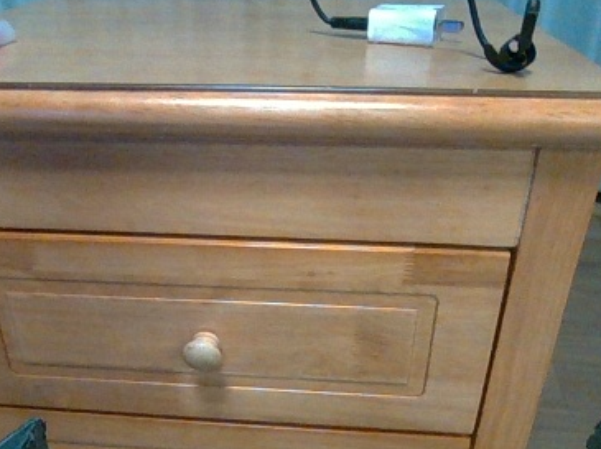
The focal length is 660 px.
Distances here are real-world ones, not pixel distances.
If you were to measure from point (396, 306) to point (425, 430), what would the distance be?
0.105 meters

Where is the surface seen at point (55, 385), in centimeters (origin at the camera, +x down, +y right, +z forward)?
(11.5, -17.6, 45.0)

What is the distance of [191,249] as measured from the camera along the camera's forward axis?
398 mm

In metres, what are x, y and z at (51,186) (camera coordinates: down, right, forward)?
(-0.023, -0.148, 0.384)

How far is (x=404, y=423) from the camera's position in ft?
1.477

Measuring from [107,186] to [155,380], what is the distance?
14.7 centimetres

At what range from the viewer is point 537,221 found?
1.216 feet

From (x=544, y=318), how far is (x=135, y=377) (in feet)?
0.881

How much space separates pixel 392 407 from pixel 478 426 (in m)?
0.061

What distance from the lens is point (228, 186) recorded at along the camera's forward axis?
0.378 meters

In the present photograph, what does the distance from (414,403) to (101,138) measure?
26.5 cm

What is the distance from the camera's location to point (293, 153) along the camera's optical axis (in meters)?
0.367

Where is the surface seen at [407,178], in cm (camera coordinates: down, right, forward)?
(-2.5, 5.8, 37.1)

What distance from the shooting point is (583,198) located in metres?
0.370

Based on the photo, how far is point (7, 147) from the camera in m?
0.373

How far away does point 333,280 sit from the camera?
0.404m

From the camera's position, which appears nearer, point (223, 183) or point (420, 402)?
point (223, 183)

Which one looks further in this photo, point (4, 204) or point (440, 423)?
point (440, 423)

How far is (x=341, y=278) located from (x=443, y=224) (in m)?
0.069

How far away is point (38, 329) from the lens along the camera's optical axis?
0.430 metres

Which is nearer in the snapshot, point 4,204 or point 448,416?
point 4,204
